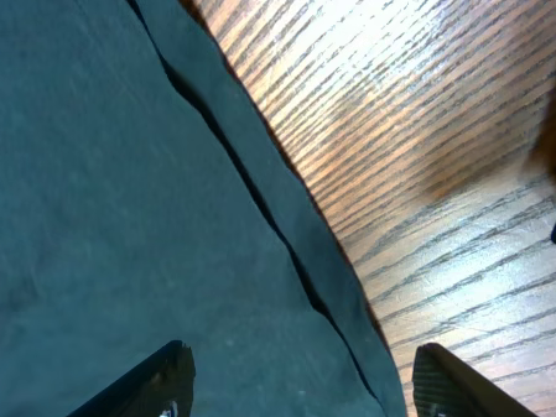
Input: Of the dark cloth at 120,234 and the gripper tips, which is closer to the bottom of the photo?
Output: The gripper tips
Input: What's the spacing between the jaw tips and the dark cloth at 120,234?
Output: About 4.5 in
